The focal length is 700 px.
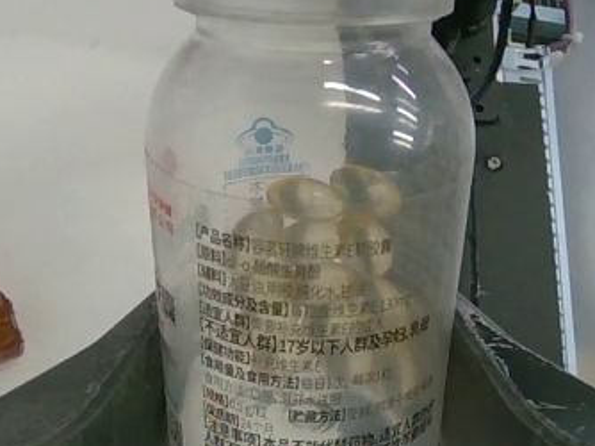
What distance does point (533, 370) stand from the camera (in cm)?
9.6

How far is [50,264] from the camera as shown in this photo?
1.389ft

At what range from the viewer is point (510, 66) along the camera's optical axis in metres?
0.519

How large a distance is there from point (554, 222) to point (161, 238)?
0.425 metres

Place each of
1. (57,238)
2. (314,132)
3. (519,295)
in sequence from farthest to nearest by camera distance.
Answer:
(519,295) → (57,238) → (314,132)

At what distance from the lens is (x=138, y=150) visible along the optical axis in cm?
45.6

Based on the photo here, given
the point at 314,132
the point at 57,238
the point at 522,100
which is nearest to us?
the point at 314,132

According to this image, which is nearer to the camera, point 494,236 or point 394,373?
point 394,373

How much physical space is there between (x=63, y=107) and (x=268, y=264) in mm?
398

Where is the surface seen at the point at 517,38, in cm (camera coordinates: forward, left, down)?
(52.5, -16.8, -14.1)

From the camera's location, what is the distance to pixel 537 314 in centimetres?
45.7

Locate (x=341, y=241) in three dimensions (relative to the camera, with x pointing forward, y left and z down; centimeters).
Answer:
(9.4, -0.6, 0.3)

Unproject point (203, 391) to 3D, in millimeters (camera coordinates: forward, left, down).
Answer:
(109, 15, 26)

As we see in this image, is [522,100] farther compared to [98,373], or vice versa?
[522,100]

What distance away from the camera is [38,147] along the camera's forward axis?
0.445 m

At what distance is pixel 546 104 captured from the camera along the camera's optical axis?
51.4 centimetres

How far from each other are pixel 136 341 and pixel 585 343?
41.0 cm

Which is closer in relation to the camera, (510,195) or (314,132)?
(314,132)

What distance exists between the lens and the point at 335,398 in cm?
10.4

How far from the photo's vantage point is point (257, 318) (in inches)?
3.92

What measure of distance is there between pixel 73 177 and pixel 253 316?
1.218 feet

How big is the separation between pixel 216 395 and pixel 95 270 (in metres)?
0.337

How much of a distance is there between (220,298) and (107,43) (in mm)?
415
